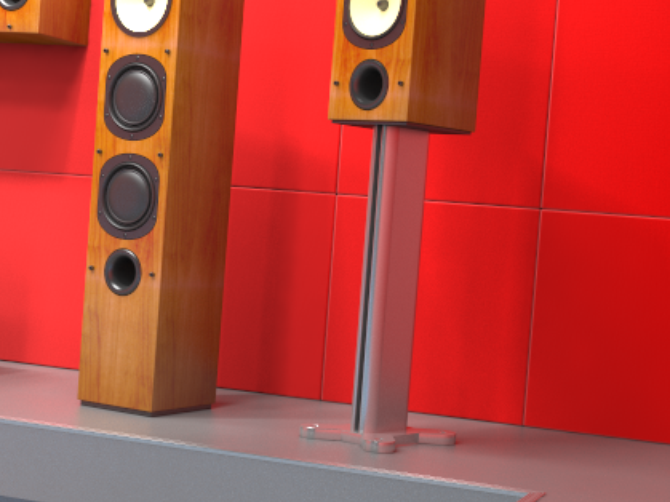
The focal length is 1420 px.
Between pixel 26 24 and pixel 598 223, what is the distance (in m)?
1.45

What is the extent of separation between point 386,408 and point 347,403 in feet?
1.77

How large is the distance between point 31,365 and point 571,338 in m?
1.42

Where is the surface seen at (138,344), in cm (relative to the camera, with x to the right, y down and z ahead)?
(-41, 20, 299)

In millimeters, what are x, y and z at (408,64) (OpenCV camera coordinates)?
(142, -358, 2729)

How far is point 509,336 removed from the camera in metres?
3.25

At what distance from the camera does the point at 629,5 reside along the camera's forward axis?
3.15 meters

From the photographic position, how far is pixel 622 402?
3.16m

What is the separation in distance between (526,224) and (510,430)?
0.47m

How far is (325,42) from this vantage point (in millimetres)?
3412

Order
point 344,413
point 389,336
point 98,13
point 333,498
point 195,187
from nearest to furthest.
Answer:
point 333,498 < point 389,336 < point 195,187 < point 344,413 < point 98,13

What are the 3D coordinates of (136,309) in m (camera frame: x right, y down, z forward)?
(-0.42, 0.12, 2.99)

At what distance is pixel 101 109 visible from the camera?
305 cm

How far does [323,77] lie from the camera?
341cm

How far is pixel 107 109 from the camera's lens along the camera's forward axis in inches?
120

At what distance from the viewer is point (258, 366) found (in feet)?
11.4

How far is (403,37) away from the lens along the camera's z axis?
2737 millimetres

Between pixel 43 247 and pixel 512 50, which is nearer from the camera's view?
pixel 512 50

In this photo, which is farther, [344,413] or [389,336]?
[344,413]

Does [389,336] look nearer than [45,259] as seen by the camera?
Yes

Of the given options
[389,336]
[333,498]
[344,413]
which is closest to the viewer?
[333,498]

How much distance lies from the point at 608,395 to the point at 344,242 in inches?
28.4

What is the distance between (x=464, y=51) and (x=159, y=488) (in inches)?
41.3
